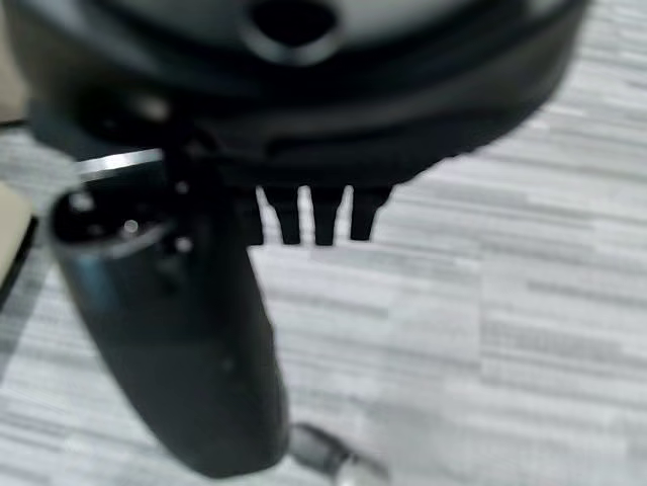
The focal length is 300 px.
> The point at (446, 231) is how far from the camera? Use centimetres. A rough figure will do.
68 cm
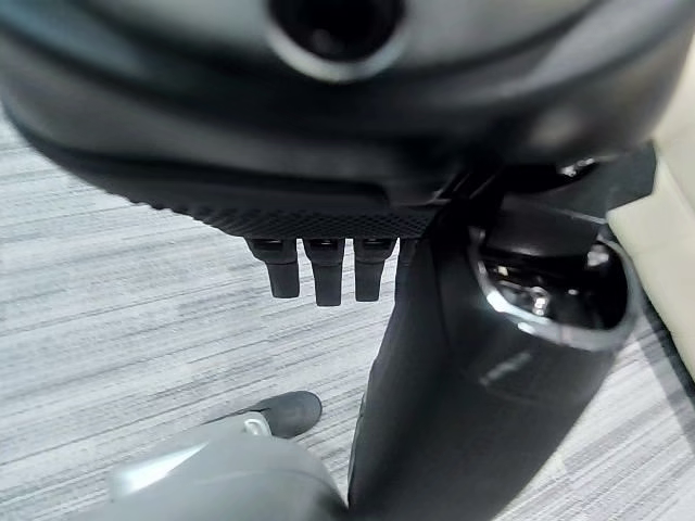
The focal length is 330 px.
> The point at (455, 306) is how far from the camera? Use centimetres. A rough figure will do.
6 cm
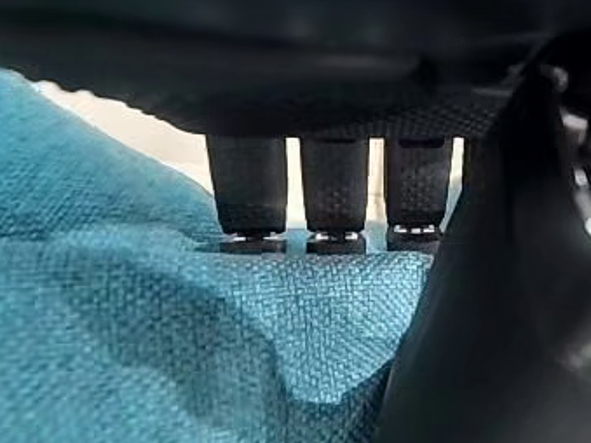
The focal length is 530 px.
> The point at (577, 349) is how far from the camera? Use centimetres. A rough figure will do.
6 cm
